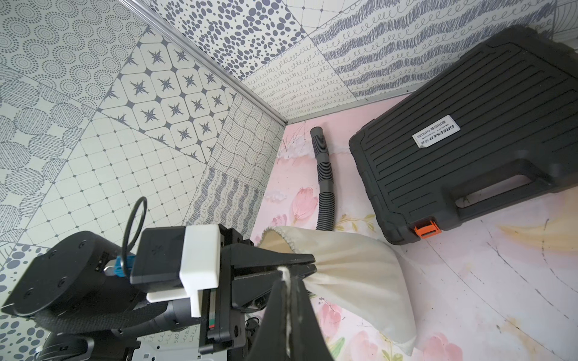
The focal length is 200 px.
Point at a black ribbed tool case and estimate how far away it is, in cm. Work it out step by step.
Location: (506, 93)
Opposite edges: (451, 66), (501, 208)
Size in pixels = √((501 - 451)² + (208 - 66)²) = 151 px
True size ≈ 27.9 cm
Depth = focal length · true size / size in pixels = 200 · 27.9 / 151 = 37.0 cm
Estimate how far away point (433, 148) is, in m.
0.390
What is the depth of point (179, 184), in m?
0.717
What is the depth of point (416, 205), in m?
0.375
